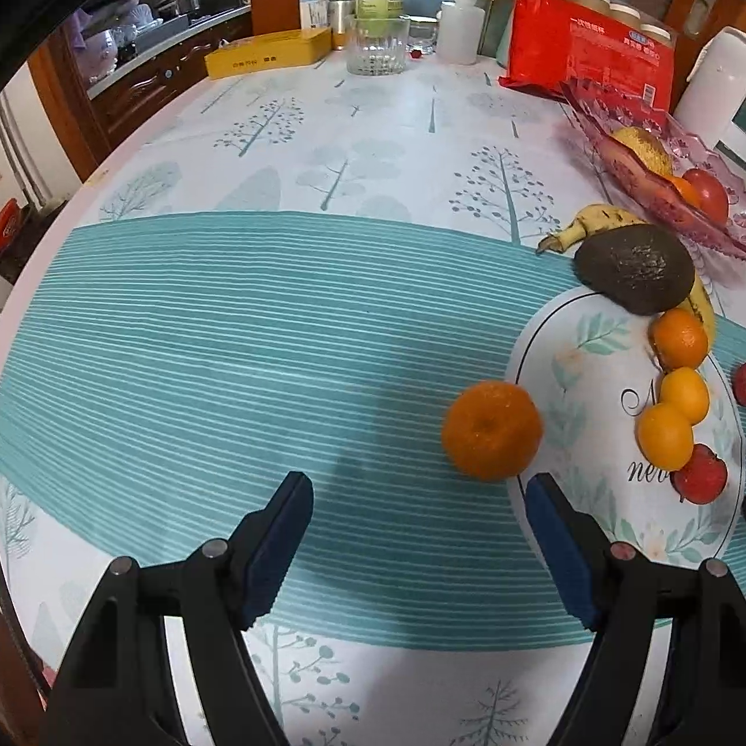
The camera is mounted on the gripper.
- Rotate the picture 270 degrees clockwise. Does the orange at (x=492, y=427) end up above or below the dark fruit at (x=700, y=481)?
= below
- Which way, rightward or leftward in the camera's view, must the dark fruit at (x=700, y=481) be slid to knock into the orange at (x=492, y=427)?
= leftward
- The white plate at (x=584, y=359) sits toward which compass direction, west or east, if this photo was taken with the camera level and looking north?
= east
